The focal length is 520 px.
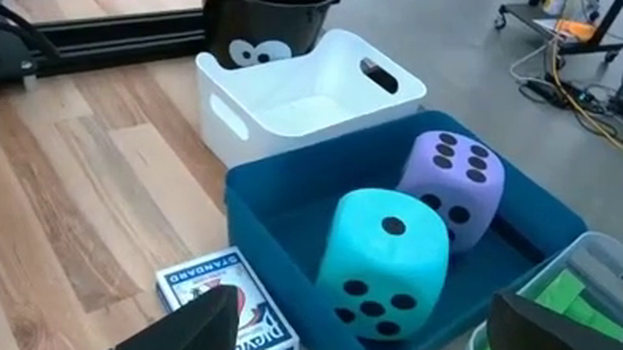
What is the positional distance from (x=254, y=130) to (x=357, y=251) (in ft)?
0.483

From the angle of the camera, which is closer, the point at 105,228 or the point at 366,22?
the point at 105,228

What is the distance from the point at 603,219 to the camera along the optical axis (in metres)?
2.096

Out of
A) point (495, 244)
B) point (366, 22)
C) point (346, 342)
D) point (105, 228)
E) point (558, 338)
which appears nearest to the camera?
point (558, 338)

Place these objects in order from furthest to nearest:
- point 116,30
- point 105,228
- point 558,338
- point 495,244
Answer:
point 116,30 → point 495,244 → point 105,228 → point 558,338

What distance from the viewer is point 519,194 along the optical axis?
0.474m

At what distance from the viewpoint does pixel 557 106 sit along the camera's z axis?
9.159 ft

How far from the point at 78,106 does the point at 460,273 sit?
396 mm

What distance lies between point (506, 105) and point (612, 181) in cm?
63.6

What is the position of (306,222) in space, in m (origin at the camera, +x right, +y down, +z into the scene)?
(-0.004, 0.043, 0.454)

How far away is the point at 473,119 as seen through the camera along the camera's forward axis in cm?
249.4

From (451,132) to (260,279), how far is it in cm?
23.8

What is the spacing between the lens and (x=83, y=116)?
1.658ft

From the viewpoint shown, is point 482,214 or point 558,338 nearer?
point 558,338

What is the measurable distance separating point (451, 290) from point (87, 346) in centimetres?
28.4

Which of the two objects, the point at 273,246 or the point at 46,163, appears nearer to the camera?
the point at 273,246

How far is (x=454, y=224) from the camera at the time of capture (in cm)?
42.0

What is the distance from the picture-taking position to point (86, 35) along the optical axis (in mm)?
589

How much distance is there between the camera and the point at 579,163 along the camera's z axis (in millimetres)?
2392

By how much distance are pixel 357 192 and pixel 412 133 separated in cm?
16.1

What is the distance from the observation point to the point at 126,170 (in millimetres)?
460

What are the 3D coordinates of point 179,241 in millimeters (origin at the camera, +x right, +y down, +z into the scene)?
(-105, 54, 412)

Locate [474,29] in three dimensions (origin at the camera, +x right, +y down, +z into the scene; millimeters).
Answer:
(1042, -922, 3375)
